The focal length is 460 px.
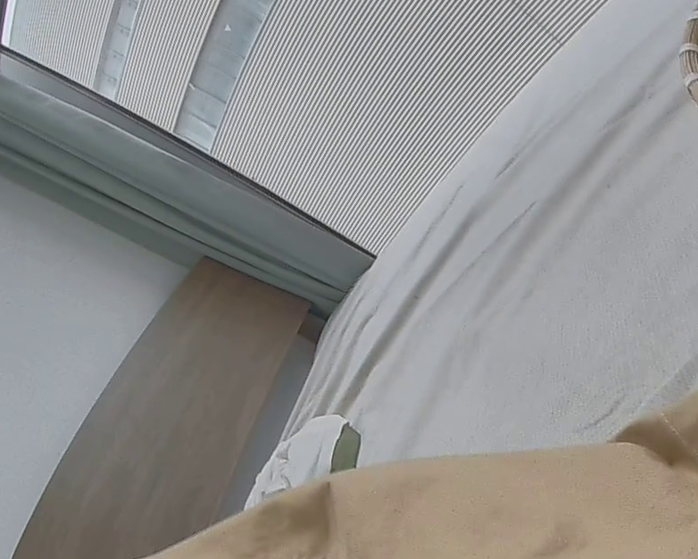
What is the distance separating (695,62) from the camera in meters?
0.15

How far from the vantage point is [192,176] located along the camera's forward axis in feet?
4.68

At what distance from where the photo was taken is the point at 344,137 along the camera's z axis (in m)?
1.37

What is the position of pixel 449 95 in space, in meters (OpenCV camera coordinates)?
(0.235, -0.486, 1.208)

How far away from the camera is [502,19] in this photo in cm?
107.2

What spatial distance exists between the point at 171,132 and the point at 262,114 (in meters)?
0.33

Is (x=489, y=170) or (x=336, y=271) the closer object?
(x=489, y=170)

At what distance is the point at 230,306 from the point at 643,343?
1.39 meters

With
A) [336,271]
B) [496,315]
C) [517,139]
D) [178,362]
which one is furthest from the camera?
[336,271]

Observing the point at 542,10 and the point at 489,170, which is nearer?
the point at 489,170

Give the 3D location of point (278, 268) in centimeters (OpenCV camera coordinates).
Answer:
(-21.9, -3.8, 152.5)

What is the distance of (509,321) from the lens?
1.180ft

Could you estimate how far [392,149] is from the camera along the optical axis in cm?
133.7

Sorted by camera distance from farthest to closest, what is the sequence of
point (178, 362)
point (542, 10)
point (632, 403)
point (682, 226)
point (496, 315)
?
point (178, 362), point (542, 10), point (496, 315), point (682, 226), point (632, 403)

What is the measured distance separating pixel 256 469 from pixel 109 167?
98.2cm

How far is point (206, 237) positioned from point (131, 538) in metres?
0.89

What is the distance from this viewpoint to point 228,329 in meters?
1.43

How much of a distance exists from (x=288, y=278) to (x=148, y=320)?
0.45 meters

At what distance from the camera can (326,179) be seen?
145.6cm

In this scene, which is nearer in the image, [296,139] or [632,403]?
[632,403]

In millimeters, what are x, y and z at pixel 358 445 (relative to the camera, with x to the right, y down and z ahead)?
(6, 207, 574)

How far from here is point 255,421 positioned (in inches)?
49.30

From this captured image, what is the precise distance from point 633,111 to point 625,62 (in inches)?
6.11
